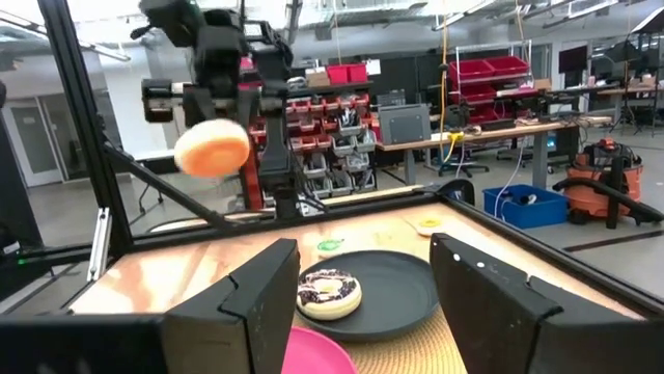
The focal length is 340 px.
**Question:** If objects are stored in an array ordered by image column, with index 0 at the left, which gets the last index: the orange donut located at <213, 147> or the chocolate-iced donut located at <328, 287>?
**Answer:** the chocolate-iced donut

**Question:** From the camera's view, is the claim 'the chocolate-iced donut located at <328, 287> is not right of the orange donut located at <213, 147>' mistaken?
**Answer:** yes

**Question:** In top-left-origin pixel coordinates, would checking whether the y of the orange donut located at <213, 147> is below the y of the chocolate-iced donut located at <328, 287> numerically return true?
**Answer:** yes

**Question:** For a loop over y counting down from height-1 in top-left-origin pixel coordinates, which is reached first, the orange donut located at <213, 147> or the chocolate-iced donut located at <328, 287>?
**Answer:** the chocolate-iced donut

